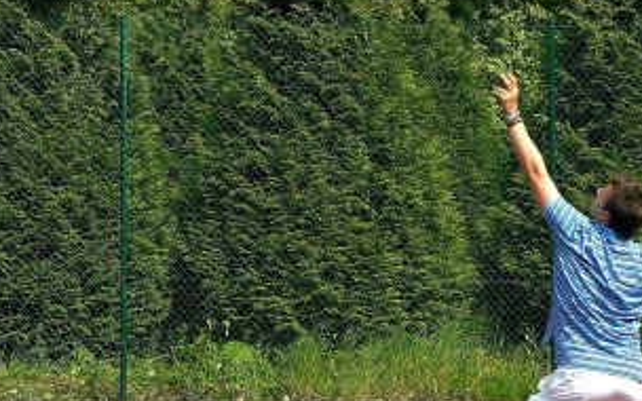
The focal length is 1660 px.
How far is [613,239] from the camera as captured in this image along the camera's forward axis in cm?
679

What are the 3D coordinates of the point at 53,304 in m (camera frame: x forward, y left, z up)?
(12.60, 2.03, -0.80)

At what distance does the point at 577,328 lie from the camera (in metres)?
6.76

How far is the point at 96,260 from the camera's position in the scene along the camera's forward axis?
12652mm

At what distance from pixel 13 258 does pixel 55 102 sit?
124 cm

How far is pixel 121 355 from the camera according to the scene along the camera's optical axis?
1209cm

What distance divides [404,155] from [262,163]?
1116mm

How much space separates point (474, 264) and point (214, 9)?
3965 mm

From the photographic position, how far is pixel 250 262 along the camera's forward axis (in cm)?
1281

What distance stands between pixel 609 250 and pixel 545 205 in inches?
12.5

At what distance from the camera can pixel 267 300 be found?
12.7 metres

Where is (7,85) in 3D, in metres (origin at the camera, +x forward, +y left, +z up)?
(12.79, 2.43, 0.89)

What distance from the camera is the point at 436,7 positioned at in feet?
47.6

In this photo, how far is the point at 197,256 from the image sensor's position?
12.9 m

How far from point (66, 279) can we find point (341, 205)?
7.14ft

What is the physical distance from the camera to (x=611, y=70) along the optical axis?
506 inches

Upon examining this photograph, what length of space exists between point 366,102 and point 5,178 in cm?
285

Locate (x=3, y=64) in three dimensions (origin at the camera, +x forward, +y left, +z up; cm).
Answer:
(1278, 246, 105)
